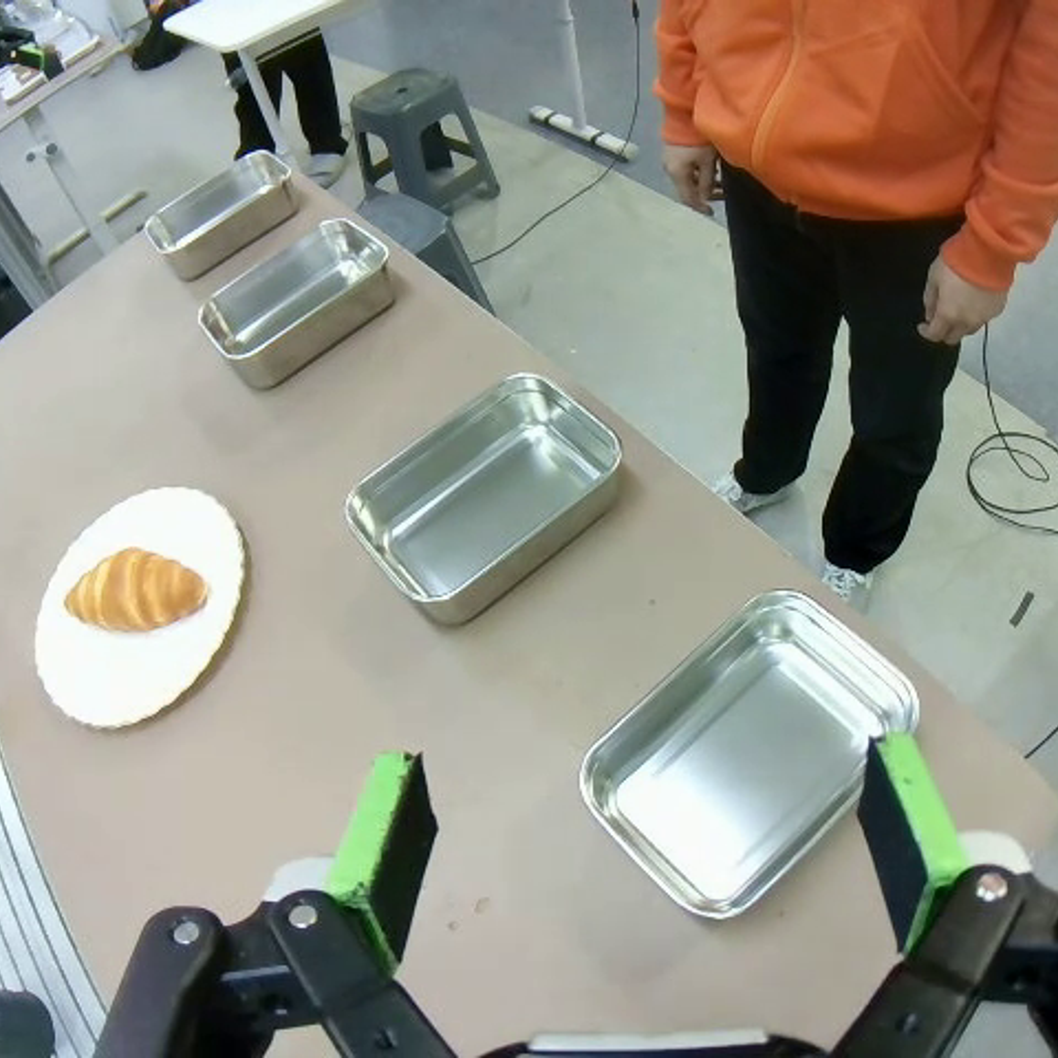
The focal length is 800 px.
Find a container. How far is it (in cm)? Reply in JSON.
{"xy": [732, 765], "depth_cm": 47.5}
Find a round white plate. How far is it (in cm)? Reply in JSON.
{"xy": [111, 677], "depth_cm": 54.8}
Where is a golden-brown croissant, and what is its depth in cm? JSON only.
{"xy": [135, 589], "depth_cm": 55.1}
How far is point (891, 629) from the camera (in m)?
1.419
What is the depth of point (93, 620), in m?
0.557
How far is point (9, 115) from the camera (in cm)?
115.1
